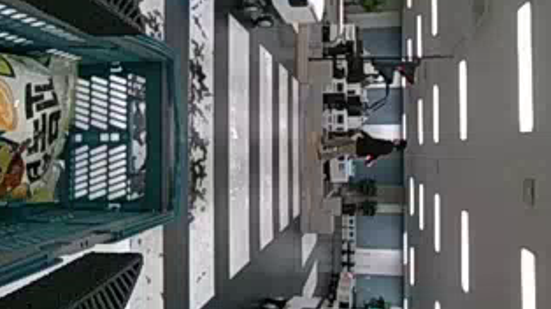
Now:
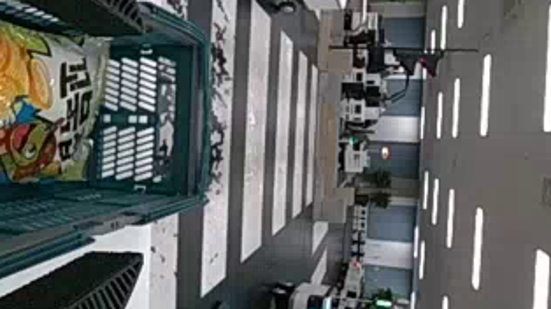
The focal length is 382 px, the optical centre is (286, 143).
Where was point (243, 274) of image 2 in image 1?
[232, 291]
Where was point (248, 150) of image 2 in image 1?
[232, 164]
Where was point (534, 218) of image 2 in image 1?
[517, 218]
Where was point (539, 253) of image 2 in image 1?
[524, 252]
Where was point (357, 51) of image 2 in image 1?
[336, 62]
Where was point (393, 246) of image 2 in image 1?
[383, 254]
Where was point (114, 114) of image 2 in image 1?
[85, 134]
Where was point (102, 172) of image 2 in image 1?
[75, 193]
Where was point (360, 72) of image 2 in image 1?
[341, 83]
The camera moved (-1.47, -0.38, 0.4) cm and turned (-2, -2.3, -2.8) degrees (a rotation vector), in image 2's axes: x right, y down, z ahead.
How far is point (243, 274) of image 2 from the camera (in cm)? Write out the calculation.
In image 1: (232, 291)
Lens distortion: small
Without the rotation = (232, 291) rotated by (2, 2.3, 2.8) degrees = (241, 273)
Parallax in x = 241 − 243 = -2 px, too small to triangulate
Estimated depth ≈ 326.7 cm
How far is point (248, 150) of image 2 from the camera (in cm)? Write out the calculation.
In image 1: (232, 164)
Lens distortion: small
Without the rotation = (232, 164) rotated by (2, 2.3, 2.8) degrees = (247, 148)
Parallax in y = 148 − 150 = -2 px, too small to triangulate
Estimated depth ≈ 324.2 cm
